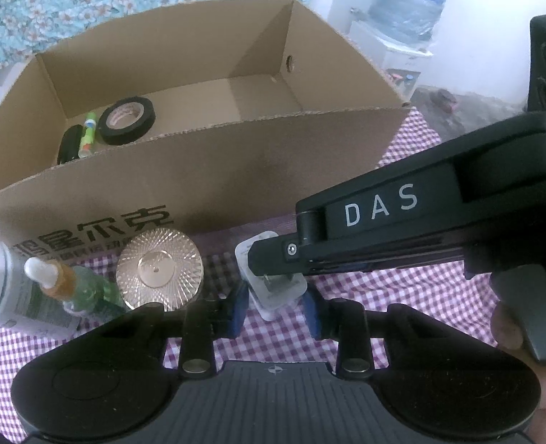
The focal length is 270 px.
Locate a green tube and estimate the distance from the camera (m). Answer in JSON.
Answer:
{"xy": [87, 133], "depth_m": 0.237}

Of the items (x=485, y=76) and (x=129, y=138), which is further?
(x=485, y=76)

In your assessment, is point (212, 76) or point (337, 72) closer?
point (337, 72)

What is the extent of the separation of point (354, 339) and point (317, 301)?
42 millimetres

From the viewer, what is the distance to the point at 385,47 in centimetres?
75.2

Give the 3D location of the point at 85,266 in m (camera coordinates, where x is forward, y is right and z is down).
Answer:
(0.192, -0.163, 0.038)

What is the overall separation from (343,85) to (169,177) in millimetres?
157

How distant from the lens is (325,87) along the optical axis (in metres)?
0.229

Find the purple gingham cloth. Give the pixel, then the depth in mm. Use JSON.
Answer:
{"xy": [414, 287], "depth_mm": 217}

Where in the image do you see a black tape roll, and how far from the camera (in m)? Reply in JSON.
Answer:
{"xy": [126, 121], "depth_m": 0.260}

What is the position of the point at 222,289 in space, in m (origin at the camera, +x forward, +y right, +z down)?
(0.202, -0.039, 0.051)

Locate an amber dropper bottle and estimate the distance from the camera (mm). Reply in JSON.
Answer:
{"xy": [56, 279], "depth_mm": 111}

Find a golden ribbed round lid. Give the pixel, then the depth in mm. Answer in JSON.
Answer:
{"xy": [159, 270], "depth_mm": 161}

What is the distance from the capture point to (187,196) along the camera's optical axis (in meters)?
0.167

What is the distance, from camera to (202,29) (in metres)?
0.239

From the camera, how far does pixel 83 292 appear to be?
0.132m

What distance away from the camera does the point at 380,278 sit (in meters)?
0.222

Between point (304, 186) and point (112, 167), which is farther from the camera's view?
point (304, 186)

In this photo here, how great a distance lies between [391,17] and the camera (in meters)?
0.680

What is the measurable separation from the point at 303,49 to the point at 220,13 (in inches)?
3.98

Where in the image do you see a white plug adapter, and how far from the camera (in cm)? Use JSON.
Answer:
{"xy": [279, 293], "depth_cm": 13.3}

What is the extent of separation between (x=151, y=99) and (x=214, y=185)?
20.6 cm

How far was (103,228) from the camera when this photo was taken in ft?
0.539
